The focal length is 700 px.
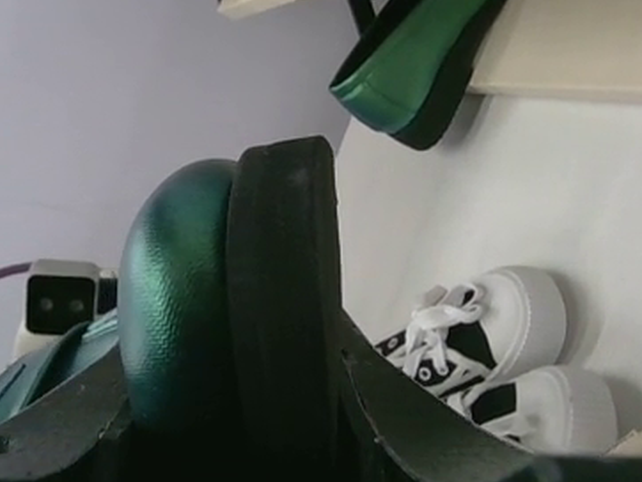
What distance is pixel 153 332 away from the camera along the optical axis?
80 mm

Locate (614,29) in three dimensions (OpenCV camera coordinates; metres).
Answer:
(0.206, -0.150, 0.498)

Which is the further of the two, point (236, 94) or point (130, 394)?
point (236, 94)

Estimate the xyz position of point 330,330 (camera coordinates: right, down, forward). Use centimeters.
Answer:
(0.1, 1.0, 8.2)

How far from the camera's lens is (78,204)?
2.935ft

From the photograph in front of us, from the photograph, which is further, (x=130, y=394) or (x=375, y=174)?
(x=375, y=174)

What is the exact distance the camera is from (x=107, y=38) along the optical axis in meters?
0.858

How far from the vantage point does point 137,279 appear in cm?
8.2

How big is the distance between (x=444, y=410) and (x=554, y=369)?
375mm

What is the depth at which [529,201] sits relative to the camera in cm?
56.4

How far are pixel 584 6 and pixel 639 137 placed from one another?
0.399ft

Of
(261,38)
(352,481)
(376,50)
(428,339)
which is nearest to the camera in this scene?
(352,481)

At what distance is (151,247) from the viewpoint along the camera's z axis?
0.269 feet

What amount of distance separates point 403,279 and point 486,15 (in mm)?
259

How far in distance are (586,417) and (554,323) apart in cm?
8.1

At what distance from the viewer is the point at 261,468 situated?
82 millimetres

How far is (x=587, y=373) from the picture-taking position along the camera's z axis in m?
0.429

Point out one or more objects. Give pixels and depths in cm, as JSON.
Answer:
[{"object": "held green shoe", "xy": [181, 270], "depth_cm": 8.0}, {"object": "shelved green shoe", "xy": [426, 39], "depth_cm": 62.1}]
